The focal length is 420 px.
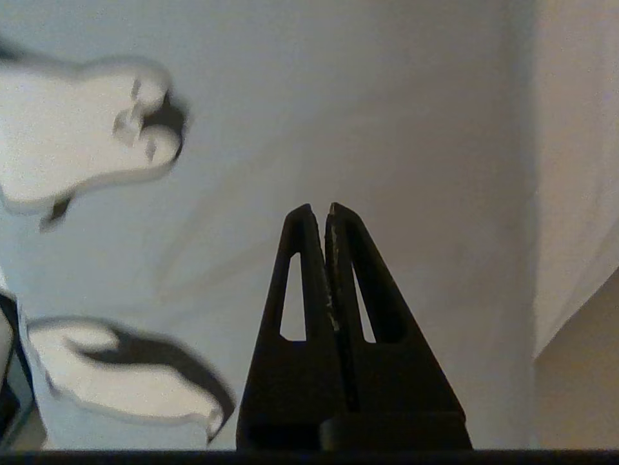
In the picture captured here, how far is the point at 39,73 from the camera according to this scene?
6.32 inches

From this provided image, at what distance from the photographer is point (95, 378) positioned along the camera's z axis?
0.197 metres

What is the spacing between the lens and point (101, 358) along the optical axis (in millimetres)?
193

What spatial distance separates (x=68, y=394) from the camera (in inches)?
8.18

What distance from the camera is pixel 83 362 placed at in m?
0.197

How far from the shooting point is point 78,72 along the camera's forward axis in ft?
0.531
